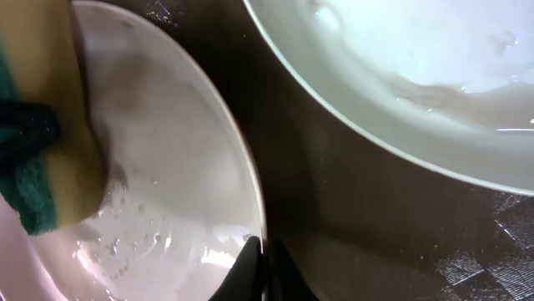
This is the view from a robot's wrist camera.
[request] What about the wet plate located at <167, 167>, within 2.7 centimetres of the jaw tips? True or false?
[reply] false
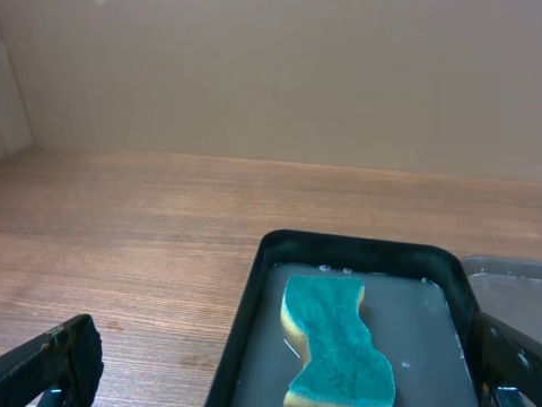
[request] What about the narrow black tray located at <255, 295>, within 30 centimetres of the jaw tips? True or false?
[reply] true
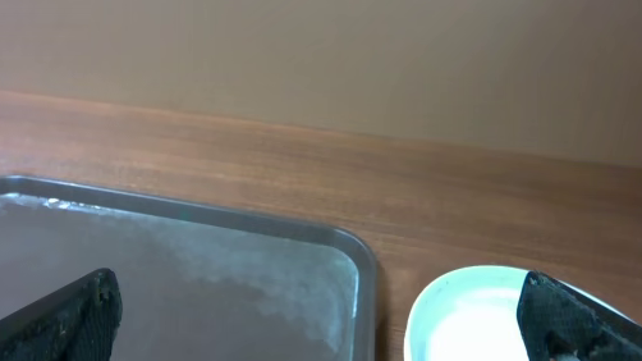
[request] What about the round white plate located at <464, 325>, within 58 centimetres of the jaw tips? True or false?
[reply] true
